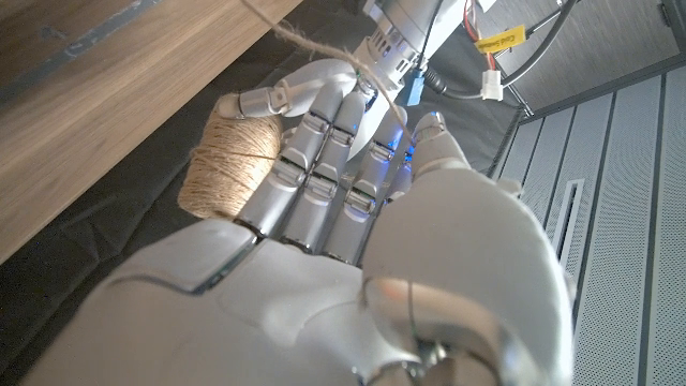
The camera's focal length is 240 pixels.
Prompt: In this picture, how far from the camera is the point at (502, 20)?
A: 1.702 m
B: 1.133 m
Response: A: 1.702 m

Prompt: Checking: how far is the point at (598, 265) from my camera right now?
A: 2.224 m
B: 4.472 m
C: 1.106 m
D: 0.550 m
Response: C: 1.106 m

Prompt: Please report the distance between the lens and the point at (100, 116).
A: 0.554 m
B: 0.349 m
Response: B: 0.349 m

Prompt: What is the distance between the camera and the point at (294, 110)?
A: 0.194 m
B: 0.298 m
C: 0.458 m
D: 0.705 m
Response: A: 0.194 m

